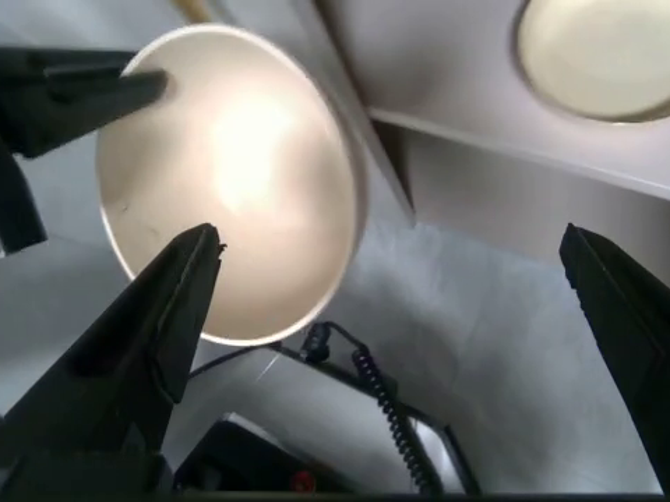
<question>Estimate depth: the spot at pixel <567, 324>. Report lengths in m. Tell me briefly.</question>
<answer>The camera is separated from the spot at pixel <567, 324> by 0.672 metres.</answer>
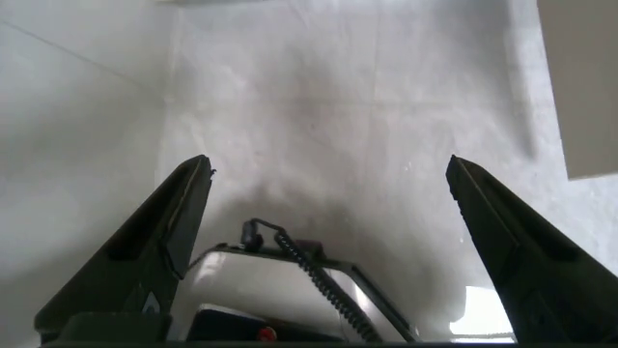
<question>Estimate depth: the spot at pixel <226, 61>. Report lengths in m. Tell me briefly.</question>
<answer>The camera is separated from the spot at pixel <226, 61> by 0.772 metres.</answer>
